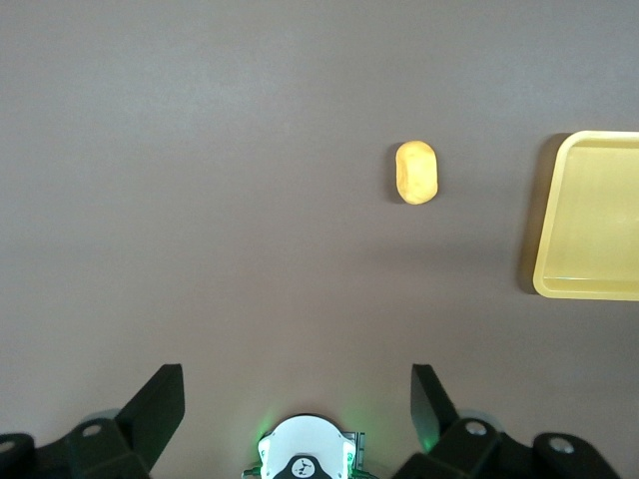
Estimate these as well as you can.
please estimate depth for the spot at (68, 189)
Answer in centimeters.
~61.4 cm
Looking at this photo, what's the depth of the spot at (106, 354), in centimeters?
~69.7 cm
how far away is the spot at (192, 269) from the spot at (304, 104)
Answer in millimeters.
~323 mm
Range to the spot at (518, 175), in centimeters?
~58.3 cm
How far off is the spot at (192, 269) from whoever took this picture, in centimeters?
~64.5 cm
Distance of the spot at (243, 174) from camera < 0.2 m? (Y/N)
N
